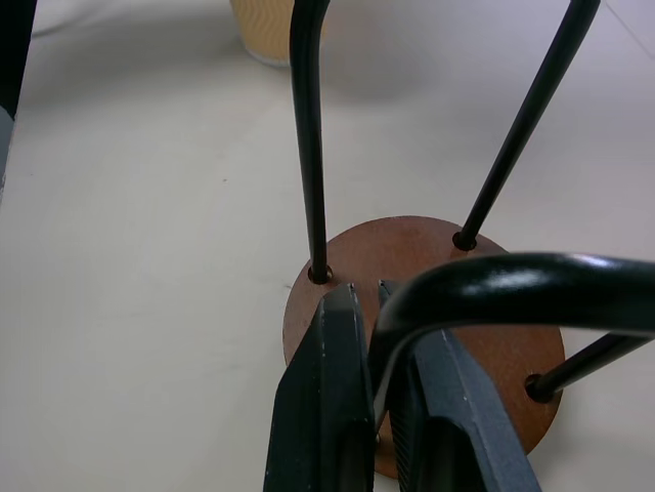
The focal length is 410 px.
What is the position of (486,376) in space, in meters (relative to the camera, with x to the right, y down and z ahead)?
(0.027, 0.021, 0.066)

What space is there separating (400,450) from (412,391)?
0.050ft

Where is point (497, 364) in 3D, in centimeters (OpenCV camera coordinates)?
(5.8, 3.9, 13.3)

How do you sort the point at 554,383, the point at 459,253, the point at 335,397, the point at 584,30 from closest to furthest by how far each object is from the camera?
the point at 335,397, the point at 584,30, the point at 554,383, the point at 459,253

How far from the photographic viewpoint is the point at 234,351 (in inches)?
6.38

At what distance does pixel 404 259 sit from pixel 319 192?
6.0cm

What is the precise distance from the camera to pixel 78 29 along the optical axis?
0.286 m

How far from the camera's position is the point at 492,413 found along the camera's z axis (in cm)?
6.0

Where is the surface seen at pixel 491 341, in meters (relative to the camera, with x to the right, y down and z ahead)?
(0.057, 0.032, 0.136)

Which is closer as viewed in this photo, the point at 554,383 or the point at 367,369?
the point at 367,369

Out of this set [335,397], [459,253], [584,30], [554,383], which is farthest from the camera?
[459,253]

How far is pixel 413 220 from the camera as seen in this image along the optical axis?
16.3 centimetres

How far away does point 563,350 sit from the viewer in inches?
5.25

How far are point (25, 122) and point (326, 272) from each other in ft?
0.732

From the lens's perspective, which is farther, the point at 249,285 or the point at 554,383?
the point at 249,285

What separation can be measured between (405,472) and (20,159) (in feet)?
0.850

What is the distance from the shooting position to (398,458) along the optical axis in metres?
0.072

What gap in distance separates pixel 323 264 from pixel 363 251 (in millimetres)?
24

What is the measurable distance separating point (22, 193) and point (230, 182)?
114 millimetres

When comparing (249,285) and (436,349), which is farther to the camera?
(249,285)

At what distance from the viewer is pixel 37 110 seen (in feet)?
0.808

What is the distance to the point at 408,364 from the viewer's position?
66 mm

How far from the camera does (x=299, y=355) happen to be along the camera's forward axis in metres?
0.070
